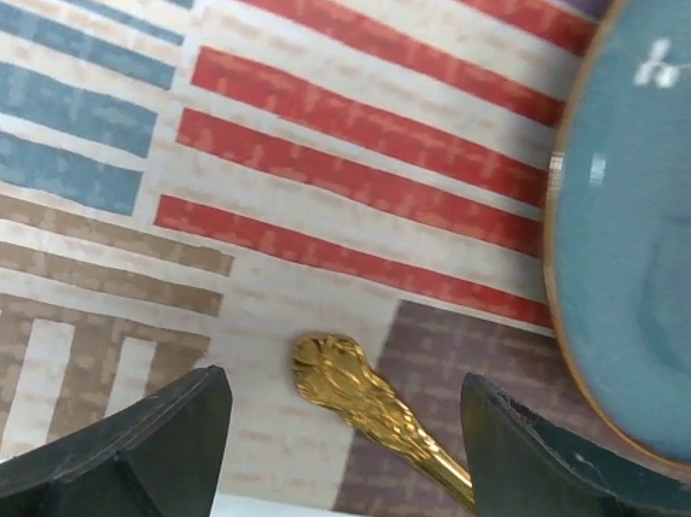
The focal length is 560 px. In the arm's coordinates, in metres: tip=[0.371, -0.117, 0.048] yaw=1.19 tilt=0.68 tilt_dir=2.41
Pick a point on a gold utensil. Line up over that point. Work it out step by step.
Gold utensil: pixel (336, 378)
Where the gripper would land: (306, 339)
Error right in the picture ≈ 0.010 m
Error up in the picture ≈ -0.014 m
Picture right, in the arm's axes = (cos(yaw), sin(yaw)) = (cos(1.19), sin(1.19)) = (0.372, 0.928)
Picture up, in the arm's axes = (-sin(yaw), cos(yaw)) = (-0.928, 0.372)
Move = error right × picture right + error up × picture up = 0.010 × (0.372, 0.928) + (-0.014) × (-0.928, 0.372) = (0.017, 0.004) m
New position = tip + move = (0.371, -0.117) + (0.017, 0.004) = (0.388, -0.113) m
Length of the move = √(0.017² + 0.004²) = 0.017 m
Already lined up (within 0.02 m)? 0.017 < 0.02, so yes
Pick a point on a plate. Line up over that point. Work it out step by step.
Plate: pixel (673, 257)
Where the gripper would land: (306, 339)
Error right in the picture ≈ 0.138 m
Error up in the picture ≈ 0.024 m
Picture right, in the arm's axes = (cos(yaw), sin(yaw)) = (cos(1.19), sin(1.19)) = (0.372, 0.928)
Picture up, in the arm's axes = (-sin(yaw), cos(yaw)) = (-0.928, 0.372)
Move = error right × picture right + error up × picture up = 0.138 × (0.372, 0.928) + 0.024 × (-0.928, 0.372) = (0.029, 0.137) m
New position = tip + move = (0.371, -0.117) + (0.029, 0.137) = (0.400, 0.020) m
Length of the move = √(0.029² + 0.137²) = 0.140 m
Already lined up (within 0.02 m)? 0.140 ≥ 0.02, so no
